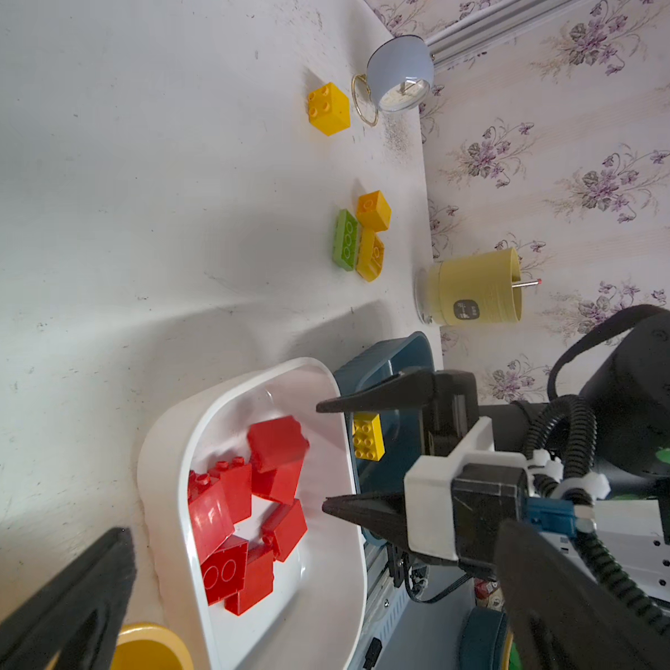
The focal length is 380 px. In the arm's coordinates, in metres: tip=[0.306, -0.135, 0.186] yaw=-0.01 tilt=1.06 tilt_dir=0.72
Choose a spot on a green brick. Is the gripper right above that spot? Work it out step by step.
Green brick: pixel (345, 239)
Where the gripper would land: (45, 467)
Error right in the image ≈ 0.288 m
Error up in the image ≈ 0.209 m
Image right, in the arm's axes = (cos(yaw), sin(yaw)) = (cos(-0.01), sin(-0.01)) = (1.000, -0.010)
Image up, in the arm's axes = (-sin(yaw), cos(yaw)) = (0.010, 1.000)
Move = error right * image right + error up * image up = 0.288 * (1.000, -0.010) + 0.209 * (0.010, 1.000) = (0.290, 0.206) m
Target = tip + move = (0.306, -0.135) + (0.290, 0.206) = (0.596, 0.071) m
Length of the move = sqrt(0.290^2 + 0.206^2) = 0.356 m
Lined up (within 0.02 m)? 0.356 >= 0.02, so no
